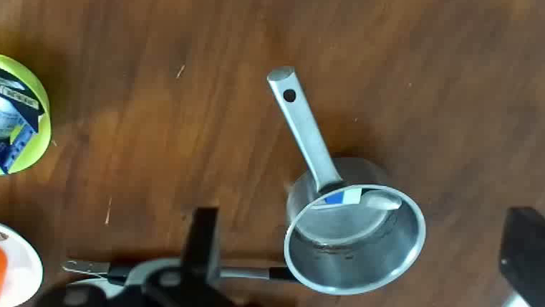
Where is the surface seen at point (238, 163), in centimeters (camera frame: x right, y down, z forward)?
(-3.8, 1.2, 59.4)

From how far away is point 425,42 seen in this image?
1.784 ft

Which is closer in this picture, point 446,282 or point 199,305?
point 199,305

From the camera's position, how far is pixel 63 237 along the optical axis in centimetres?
62.1

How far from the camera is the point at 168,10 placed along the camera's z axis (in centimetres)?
49.8

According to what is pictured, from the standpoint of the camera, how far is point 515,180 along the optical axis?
654 millimetres

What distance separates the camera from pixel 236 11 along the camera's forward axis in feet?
1.656

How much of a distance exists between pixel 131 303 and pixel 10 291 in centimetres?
60.2

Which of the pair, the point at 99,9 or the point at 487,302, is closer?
the point at 99,9

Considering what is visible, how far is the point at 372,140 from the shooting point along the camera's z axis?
599mm

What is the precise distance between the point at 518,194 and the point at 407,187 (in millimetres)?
148

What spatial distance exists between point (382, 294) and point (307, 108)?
0.394 meters

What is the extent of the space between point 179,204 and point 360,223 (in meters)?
0.221

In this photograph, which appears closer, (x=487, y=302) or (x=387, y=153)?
(x=387, y=153)

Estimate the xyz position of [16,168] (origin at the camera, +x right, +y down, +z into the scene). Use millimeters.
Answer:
(-251, 14, 509)

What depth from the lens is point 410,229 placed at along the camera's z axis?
60.5 cm

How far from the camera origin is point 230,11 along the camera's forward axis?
0.505 m
